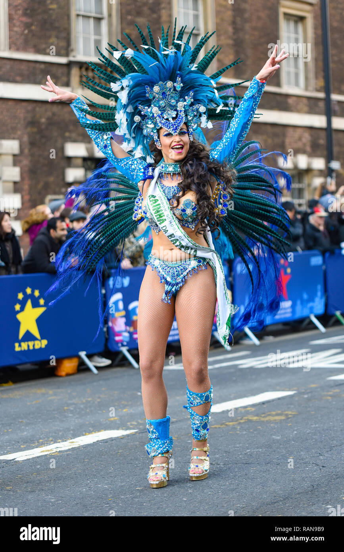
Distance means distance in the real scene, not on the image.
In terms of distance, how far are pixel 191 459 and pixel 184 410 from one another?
207 cm

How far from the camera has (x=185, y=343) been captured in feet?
14.9

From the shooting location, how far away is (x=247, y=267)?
5.36 m

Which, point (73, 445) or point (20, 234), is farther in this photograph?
point (20, 234)

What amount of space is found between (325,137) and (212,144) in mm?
20075

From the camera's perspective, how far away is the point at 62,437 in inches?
239

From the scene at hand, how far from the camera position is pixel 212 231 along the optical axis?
15.6ft

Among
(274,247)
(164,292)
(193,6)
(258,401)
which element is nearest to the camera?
(164,292)

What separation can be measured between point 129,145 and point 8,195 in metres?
11.4

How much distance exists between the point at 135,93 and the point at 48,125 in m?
12.1

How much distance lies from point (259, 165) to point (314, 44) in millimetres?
19713

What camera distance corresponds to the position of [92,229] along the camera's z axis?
526 cm

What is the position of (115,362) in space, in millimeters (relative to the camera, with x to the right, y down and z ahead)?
(-717, 1091, 9906)

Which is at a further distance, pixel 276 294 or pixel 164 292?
pixel 276 294

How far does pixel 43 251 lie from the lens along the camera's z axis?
9117 mm

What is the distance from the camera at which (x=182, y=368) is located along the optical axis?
9.34 metres

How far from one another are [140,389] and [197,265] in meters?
3.88

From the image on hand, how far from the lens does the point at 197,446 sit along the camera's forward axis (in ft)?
15.3

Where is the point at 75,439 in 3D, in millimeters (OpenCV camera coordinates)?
(-731, 1239, 5945)

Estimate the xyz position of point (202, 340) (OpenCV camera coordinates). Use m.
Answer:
(0.17, 0.37, 4.51)

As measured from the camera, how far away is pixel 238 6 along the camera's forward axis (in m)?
21.1

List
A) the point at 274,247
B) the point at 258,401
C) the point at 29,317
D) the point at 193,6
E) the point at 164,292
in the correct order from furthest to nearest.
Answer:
the point at 193,6 > the point at 29,317 > the point at 258,401 > the point at 274,247 > the point at 164,292

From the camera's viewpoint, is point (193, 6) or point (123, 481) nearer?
point (123, 481)
